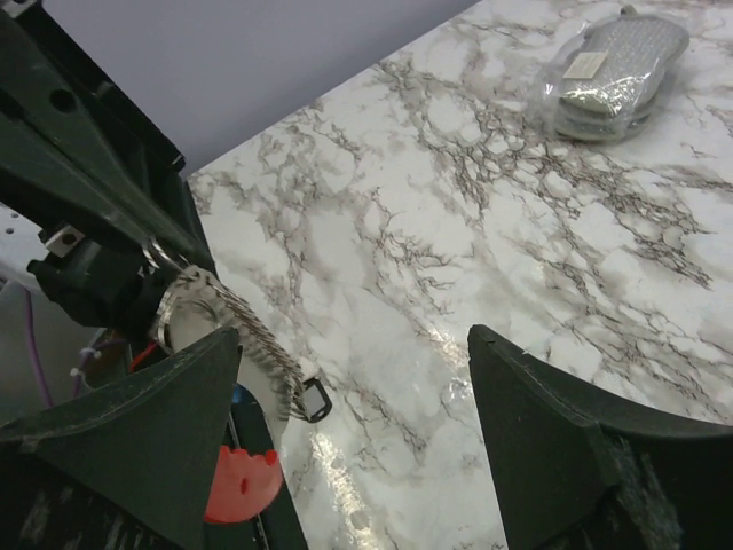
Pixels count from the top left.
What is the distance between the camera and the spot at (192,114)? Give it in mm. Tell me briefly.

Seen from the camera, the spot at (192,114) lies at a depth of 664 millimeters.

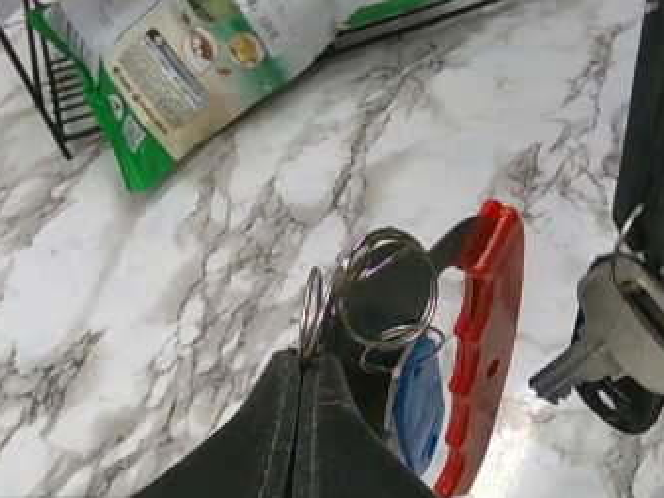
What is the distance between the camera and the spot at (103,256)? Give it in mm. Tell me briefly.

Seen from the camera, the spot at (103,256) lies at a depth of 509 millimeters.

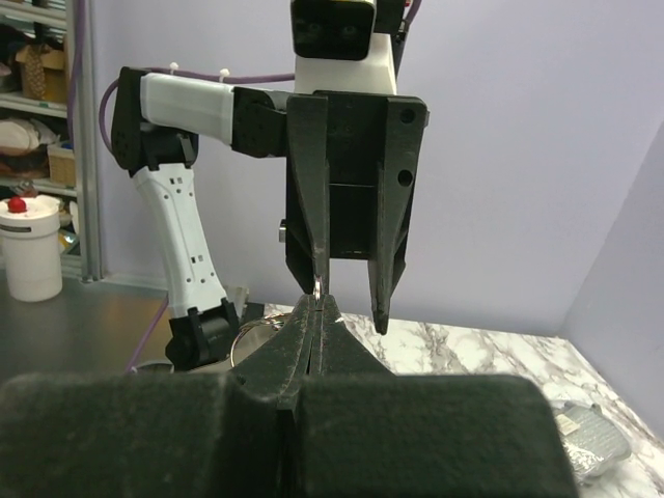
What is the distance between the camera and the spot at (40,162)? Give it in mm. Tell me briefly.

Seen from the camera, the spot at (40,162) lies at a depth of 2003 millimeters.

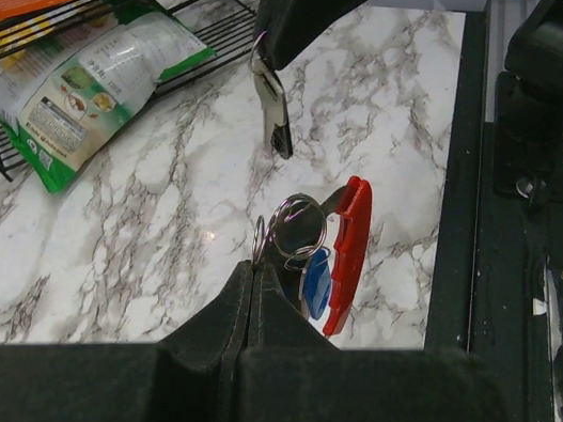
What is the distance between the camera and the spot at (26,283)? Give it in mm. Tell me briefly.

Seen from the camera, the spot at (26,283) lies at a depth of 428 millimeters.

